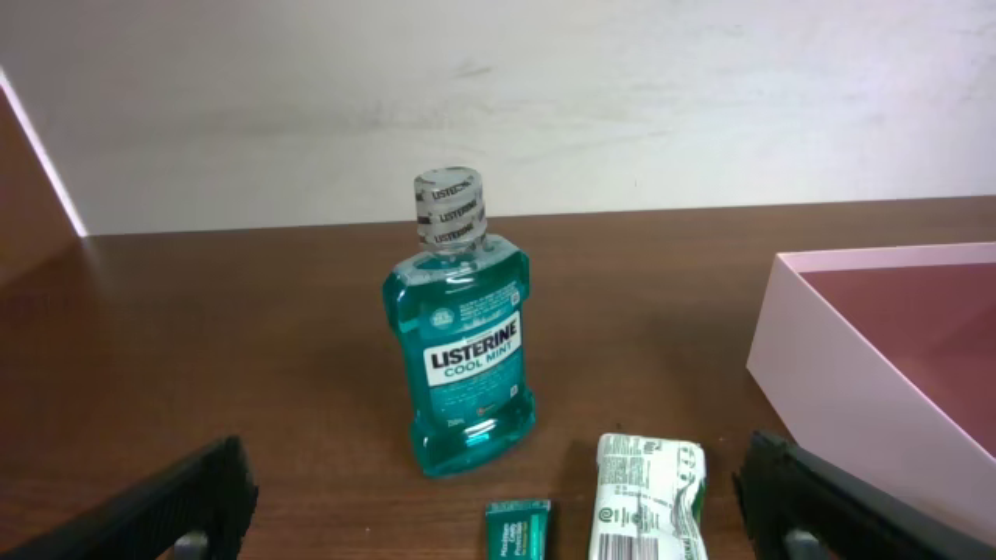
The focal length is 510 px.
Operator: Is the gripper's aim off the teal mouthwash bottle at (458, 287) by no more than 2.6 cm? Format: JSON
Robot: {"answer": false}
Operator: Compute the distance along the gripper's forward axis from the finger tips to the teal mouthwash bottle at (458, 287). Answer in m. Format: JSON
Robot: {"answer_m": 0.142}
